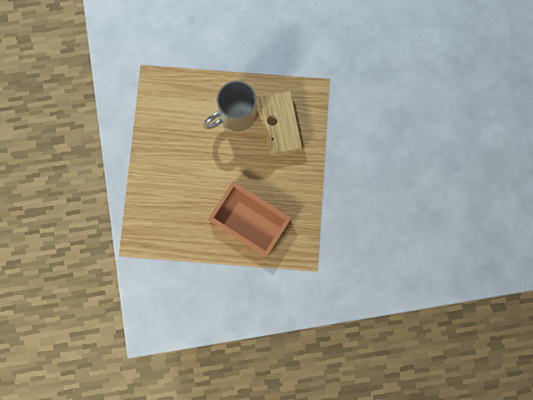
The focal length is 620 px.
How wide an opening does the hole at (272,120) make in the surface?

approx. 0.02 meters

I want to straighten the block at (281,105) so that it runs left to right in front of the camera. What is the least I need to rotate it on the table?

approx. 79°

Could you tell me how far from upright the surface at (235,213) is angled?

approx. 90°

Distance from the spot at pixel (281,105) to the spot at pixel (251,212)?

approx. 0.20 meters

